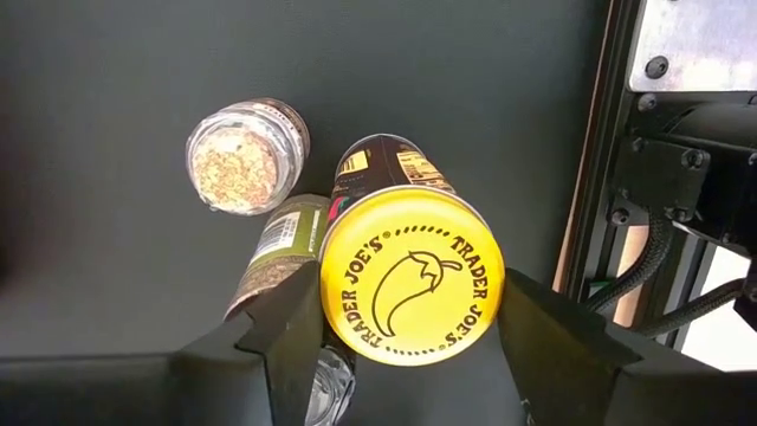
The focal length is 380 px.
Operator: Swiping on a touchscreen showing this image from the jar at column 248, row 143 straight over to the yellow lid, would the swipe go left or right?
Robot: right
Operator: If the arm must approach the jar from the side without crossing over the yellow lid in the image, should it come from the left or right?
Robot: left
